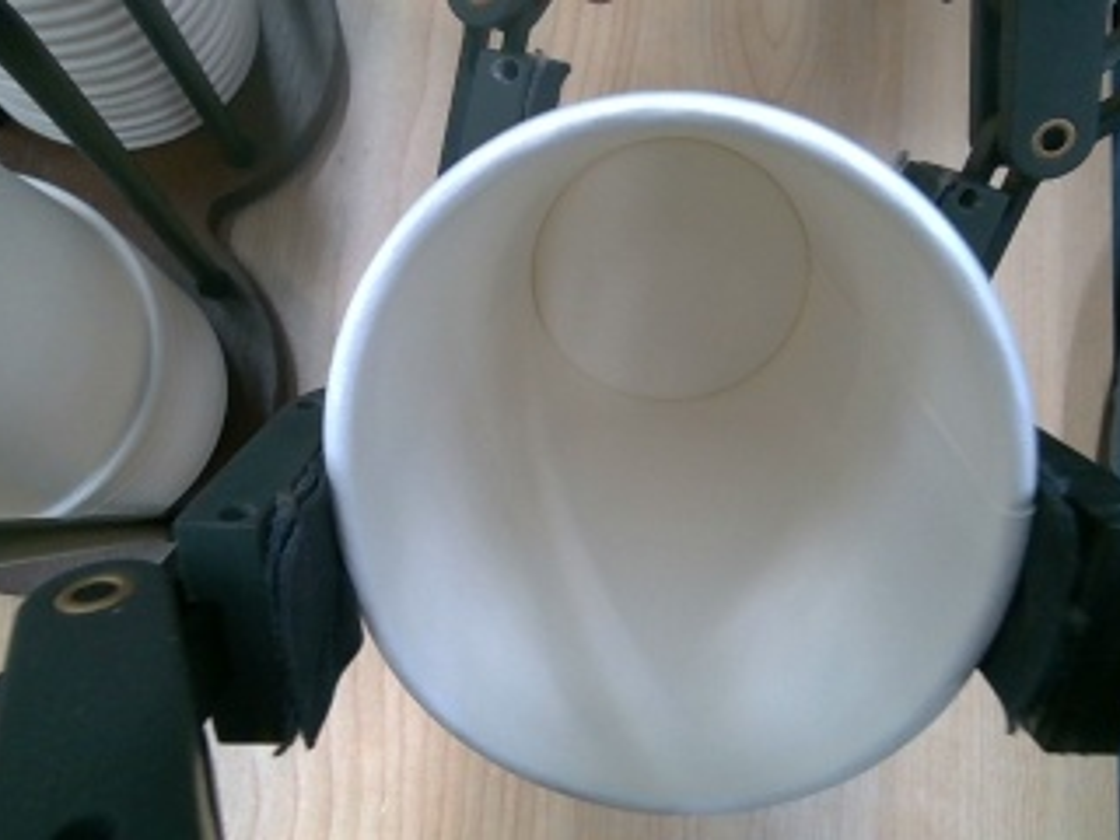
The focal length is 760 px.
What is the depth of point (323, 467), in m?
0.075
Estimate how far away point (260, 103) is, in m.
0.213
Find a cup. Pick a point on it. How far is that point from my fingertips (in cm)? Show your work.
Where the fingertips would meet: pixel (621, 470), depth ~ 11.4 cm
Cup: pixel (684, 446), depth ~ 12.3 cm
Forward = object depth - fingertip depth = 12.3 - 11.4 = 0.9 cm
Right of the fingertips ~ 1.1 cm
Down from the fingertips ~ -0.3 cm
Total distance = sqrt(forward**2 + right**2 + down**2) = sqrt(0.9**2 + 1.1**2 + (-0.3)**2) = 1.5 cm
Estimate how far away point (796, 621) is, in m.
0.089
